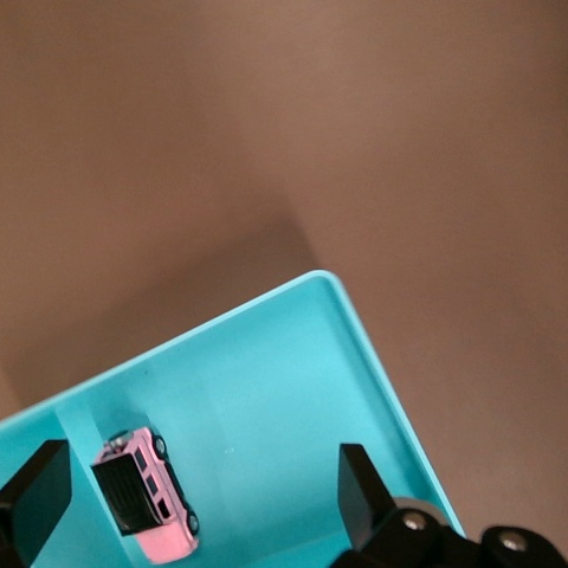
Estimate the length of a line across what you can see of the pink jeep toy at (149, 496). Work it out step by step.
Actual span ≈ 6.2 cm
Edges: (113, 512), (178, 484)
Span in pixels = sqrt((178 - 113)^2 + (512 - 484)^2) = 71 px
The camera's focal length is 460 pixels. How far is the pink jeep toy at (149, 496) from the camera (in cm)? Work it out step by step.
Depth = focal length * actual span / span in pixels = 460 * 6.2 / 71 = 40.2 cm
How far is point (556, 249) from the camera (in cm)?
36.3
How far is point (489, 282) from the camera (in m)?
0.374
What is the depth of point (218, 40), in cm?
39.3
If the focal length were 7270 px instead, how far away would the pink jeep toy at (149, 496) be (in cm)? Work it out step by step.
Depth = focal length * actual span / span in pixels = 7270 * 6.2 / 71 = 634.8 cm
